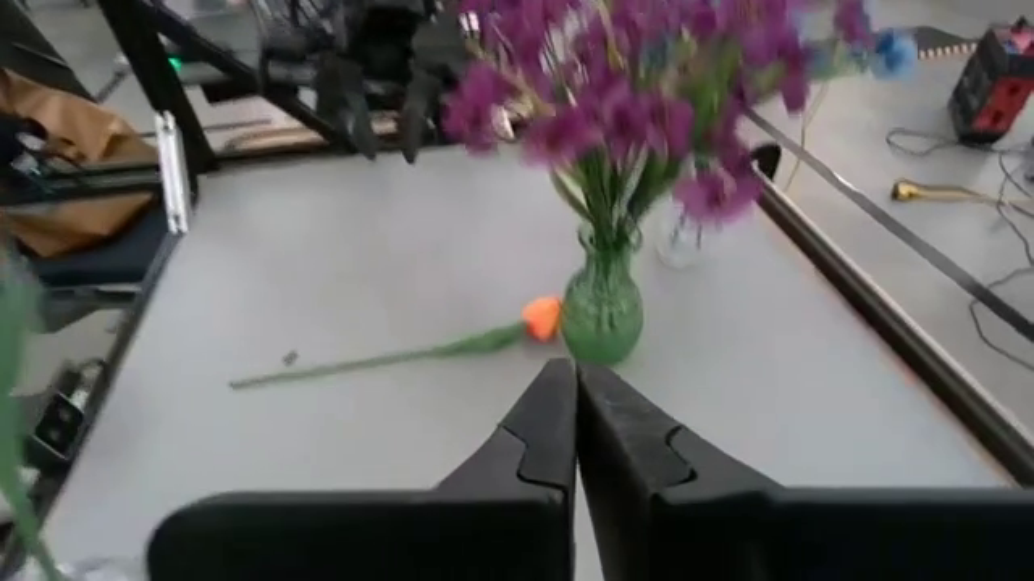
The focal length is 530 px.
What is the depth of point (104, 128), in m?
1.30
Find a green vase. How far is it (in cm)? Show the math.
Location: (601, 315)
Edges: (566, 295), (640, 295)
Apparent span = 640 - 566 = 74 px
True span ~ 6.3 cm
Depth = focal length * true span / apparent span = 530 * 6.3 / 74 = 45.1 cm
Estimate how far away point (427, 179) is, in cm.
73.4
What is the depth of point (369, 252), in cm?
61.8
